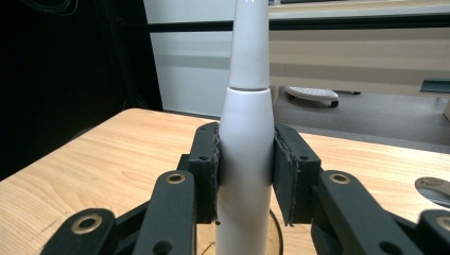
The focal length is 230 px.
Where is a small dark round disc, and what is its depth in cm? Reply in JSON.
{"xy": [432, 189], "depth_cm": 26.5}
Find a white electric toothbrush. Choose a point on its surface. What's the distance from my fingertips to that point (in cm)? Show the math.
Where the fingertips would meet: at (242, 140), depth ~ 11.2 cm
White electric toothbrush: at (244, 106), depth ~ 8.6 cm
Ahead = object depth - fingertip depth = 8.6 - 11.2 = -2.6 cm
Right of the fingertips ~ -0.1 cm
Down from the fingertips ~ -1.4 cm
Straight-line distance = sqrt(ahead**2 + right**2 + down**2) = sqrt((-2.6)**2 + (-0.1)**2 + (-1.4)**2) = 3.0 cm
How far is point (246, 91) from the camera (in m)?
0.09
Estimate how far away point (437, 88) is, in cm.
102.1
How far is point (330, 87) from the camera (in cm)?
120.3
